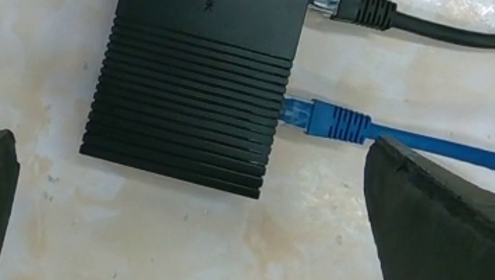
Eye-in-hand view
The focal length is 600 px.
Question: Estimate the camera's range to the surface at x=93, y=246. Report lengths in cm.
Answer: 23.8 cm

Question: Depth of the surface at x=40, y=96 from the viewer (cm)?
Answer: 23.1 cm

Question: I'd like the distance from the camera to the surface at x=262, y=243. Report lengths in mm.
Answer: 244 mm

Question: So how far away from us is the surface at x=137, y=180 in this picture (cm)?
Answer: 23.7 cm

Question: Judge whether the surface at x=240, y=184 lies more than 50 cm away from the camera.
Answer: No

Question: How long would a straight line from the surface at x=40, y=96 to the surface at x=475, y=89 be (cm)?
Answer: 17.2 cm

